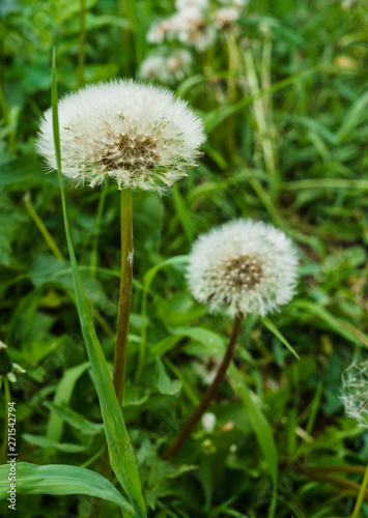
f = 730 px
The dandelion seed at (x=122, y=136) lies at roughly 10 inches from the camera.
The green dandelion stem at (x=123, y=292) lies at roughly 10 inches from the camera.
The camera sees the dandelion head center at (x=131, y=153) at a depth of 10 inches.
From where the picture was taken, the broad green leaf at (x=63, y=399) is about 12 inches away.
